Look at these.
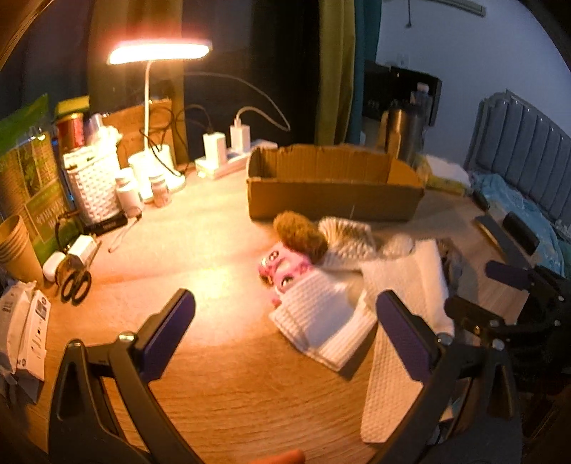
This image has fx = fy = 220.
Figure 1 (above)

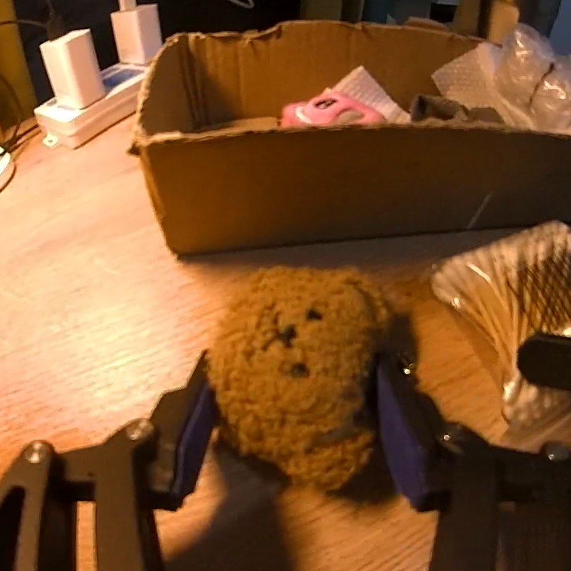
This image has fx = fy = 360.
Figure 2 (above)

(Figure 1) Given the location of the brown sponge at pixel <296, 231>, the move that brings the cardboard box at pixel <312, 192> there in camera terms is 24 mm left, 48 mm down and 57 mm back.
